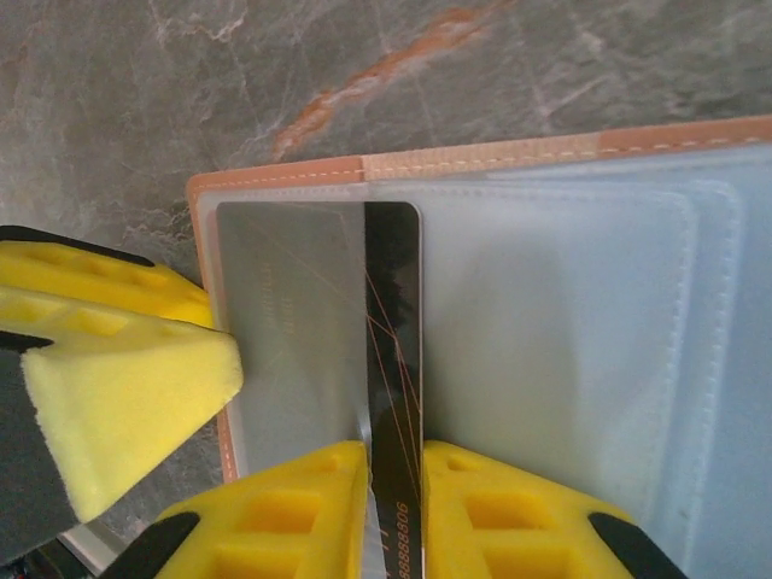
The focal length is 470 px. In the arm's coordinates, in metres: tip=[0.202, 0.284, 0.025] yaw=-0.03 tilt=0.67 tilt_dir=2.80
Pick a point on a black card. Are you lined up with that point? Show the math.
Black card: at (393, 350)
Spot straight below the gripper: (398, 458)
Error right in the image ≈ -0.003 m
Error up in the image ≈ 0.023 m
Image right, in the arm's axes = (cos(yaw), sin(yaw)) = (cos(-0.03), sin(-0.03)) = (1.000, -0.030)
Image up, in the arm's axes = (-sin(yaw), cos(yaw)) = (0.030, 1.000)
Move = error right × image right + error up × image up = -0.003 × (1.000, -0.030) + 0.023 × (0.030, 1.000) = (-0.002, 0.023) m
New position = tip + move = (0.202, 0.284) + (-0.002, 0.023) = (0.200, 0.307) m
Length of the move = √((-0.002)² + 0.023²) = 0.023 m
Lined up (within 0.02 m)? 0.023 ≥ 0.02, so no
